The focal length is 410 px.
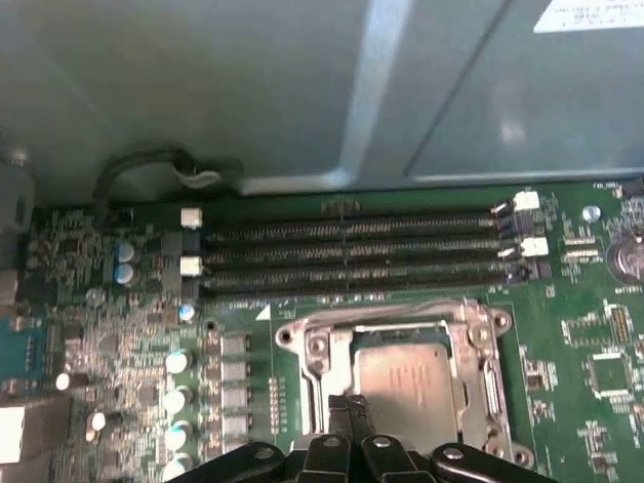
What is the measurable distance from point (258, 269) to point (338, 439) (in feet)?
0.28

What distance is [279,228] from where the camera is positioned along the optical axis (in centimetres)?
18.2

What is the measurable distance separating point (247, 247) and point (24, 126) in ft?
0.29

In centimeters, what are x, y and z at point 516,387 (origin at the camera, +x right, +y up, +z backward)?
(8.3, -6.2, -17.2)

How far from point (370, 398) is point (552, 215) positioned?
0.394 ft

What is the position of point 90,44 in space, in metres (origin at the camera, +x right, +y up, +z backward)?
(-0.055, 0.046, -0.095)

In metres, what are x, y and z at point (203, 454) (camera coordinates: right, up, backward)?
(-0.048, -0.086, -0.161)

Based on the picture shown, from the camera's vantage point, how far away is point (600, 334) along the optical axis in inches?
7.02

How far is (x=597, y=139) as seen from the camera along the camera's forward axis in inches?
6.15

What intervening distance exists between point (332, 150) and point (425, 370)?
0.315 feet

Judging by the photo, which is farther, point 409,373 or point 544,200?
point 544,200

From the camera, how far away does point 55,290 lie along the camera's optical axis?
174 millimetres

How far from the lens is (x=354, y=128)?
141 mm

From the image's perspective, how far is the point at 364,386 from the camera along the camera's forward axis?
16.3 cm

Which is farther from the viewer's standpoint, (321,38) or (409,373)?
(409,373)

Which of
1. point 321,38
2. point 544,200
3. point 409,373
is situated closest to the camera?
point 321,38

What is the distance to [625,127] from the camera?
5.83 inches

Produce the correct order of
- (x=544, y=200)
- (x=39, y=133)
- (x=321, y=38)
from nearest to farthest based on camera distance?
(x=321, y=38) < (x=39, y=133) < (x=544, y=200)

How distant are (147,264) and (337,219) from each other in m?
0.09

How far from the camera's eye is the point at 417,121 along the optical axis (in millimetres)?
134

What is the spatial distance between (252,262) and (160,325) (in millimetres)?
48

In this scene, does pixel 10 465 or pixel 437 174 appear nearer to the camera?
pixel 10 465

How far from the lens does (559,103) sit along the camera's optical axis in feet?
0.42
